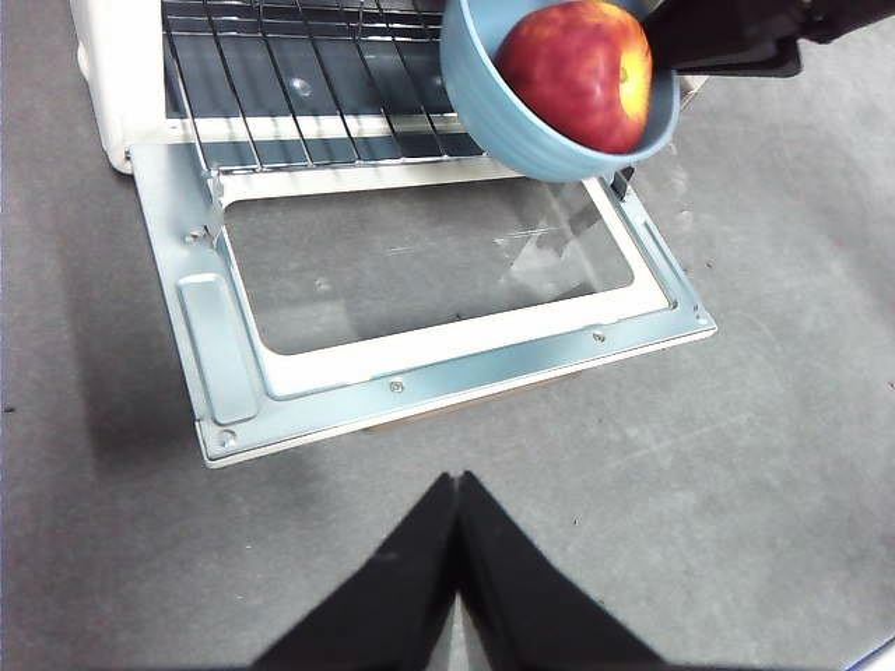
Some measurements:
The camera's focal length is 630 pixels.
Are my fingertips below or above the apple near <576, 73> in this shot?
Below.
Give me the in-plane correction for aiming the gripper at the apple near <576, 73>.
5.3 cm to the right, then 8.2 cm up.
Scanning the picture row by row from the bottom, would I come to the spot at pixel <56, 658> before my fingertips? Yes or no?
Yes.
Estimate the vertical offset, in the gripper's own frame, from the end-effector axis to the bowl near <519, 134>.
5.6 cm up.
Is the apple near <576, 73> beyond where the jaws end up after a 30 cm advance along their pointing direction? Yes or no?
No.
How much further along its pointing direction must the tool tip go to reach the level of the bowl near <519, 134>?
19.6 cm.
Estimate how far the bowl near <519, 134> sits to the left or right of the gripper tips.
2.7 cm to the right.
